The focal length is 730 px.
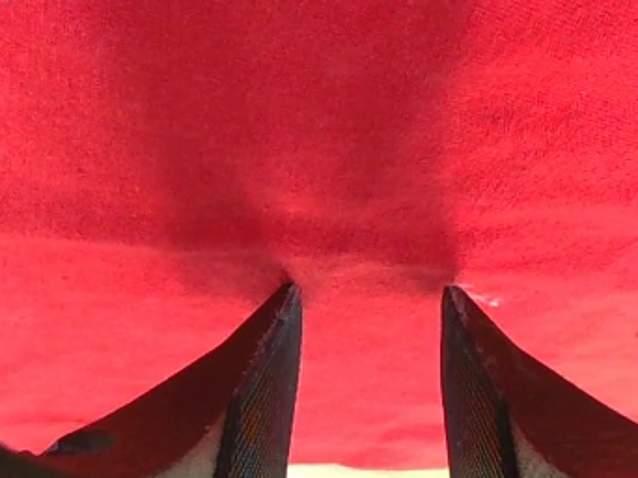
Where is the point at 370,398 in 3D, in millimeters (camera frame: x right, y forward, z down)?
(13, 189, 41)

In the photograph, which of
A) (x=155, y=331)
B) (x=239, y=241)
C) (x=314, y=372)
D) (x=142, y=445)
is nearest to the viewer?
(x=142, y=445)

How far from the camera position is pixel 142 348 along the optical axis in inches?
6.31

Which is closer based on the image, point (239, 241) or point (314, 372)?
point (239, 241)

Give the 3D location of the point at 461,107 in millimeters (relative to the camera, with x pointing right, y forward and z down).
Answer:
(21, 106, -19)

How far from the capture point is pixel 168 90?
3.97 inches

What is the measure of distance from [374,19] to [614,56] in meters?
0.04

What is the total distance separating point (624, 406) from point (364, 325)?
9.8cm

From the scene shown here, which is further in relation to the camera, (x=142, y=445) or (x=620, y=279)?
(x=620, y=279)

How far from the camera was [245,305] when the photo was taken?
14.8cm

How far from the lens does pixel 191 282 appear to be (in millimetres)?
140

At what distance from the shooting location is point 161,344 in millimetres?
159

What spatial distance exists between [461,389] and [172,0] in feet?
0.23

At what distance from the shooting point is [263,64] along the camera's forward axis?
0.10 meters

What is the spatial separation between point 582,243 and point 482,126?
42mm

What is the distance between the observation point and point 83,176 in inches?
4.49

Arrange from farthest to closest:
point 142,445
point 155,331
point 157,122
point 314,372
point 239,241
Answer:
point 314,372
point 155,331
point 239,241
point 157,122
point 142,445

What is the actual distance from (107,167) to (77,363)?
6.7cm

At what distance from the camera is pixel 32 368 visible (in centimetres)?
16.4

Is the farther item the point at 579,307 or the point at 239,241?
the point at 579,307

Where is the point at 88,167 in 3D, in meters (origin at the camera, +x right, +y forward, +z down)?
(-0.035, 0.112, -0.011)

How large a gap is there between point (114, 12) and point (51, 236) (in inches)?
1.93

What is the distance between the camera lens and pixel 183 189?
118 mm
